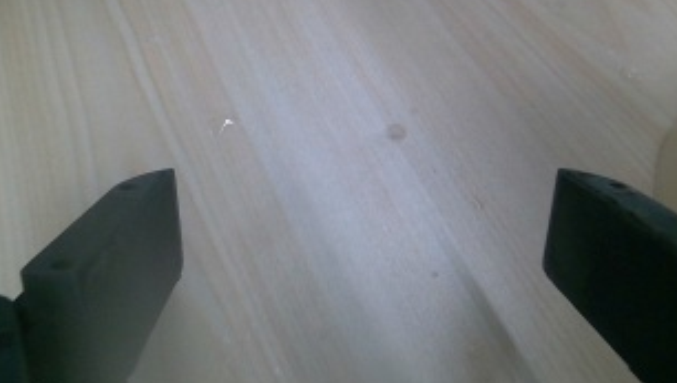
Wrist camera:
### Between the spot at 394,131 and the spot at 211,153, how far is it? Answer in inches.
2.3in.

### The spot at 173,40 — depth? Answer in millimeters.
170mm.

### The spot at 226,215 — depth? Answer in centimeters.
14.0cm.

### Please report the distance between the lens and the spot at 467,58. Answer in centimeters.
16.6cm.

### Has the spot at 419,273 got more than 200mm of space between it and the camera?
No.

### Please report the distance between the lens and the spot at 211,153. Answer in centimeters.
14.9cm.

